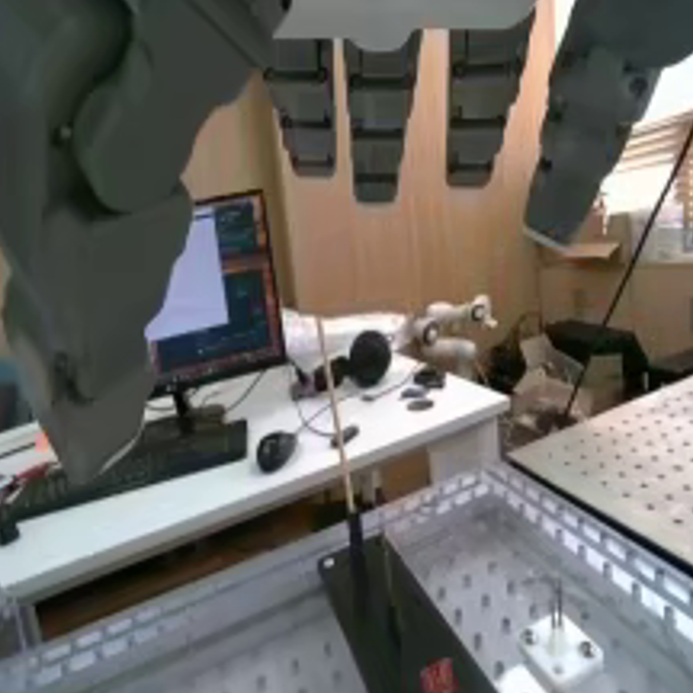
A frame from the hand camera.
- At which pixel can you see a mouse, and how far away, in inches?
- 277,450, 30 inches
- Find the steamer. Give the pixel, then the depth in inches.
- The camera can't see the steamer from here.
- Work out how far the monitor is from the camera's viewpoint. Round it.
- 41 inches
- Give the pixel coordinates of a keyboard.
- 171,460
